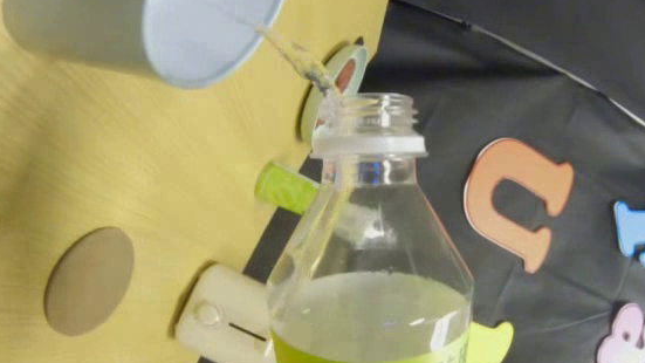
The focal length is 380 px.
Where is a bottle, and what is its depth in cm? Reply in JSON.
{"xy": [369, 282], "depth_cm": 9.2}
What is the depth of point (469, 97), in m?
0.826
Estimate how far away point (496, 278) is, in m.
0.835
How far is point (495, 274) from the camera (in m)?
0.834
